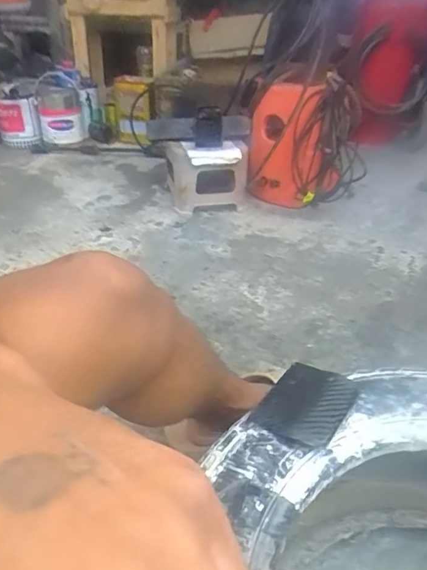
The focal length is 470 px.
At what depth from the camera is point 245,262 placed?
1149mm

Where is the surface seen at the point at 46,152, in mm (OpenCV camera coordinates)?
(-611, -487, 1719)

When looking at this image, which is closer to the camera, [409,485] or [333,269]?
[409,485]

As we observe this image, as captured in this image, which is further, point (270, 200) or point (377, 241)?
point (270, 200)

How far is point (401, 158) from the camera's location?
1.66 meters

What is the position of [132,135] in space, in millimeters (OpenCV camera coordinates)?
(-310, -574, 1795)

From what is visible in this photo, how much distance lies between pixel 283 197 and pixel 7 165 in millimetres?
1002

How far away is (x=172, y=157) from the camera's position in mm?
1369

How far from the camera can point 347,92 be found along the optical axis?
1250 mm

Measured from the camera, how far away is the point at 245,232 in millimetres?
1284

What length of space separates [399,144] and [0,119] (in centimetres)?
147.9

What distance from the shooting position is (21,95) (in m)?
1.67

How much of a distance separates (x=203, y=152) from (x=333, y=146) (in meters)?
0.37

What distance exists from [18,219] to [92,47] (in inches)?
40.50

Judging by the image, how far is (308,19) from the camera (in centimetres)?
102.7

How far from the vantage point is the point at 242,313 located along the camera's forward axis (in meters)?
0.98

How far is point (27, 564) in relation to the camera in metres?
0.09

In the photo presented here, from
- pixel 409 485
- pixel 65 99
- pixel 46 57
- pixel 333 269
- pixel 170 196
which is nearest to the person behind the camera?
pixel 409 485

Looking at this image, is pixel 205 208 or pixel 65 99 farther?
pixel 65 99

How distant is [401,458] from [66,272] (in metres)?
0.55

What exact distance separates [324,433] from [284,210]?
96.0 centimetres

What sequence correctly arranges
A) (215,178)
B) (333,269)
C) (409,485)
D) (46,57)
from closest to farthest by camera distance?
(409,485) → (333,269) → (215,178) → (46,57)

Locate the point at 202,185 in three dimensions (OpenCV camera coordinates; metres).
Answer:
(-0.031, -0.276, 1.297)
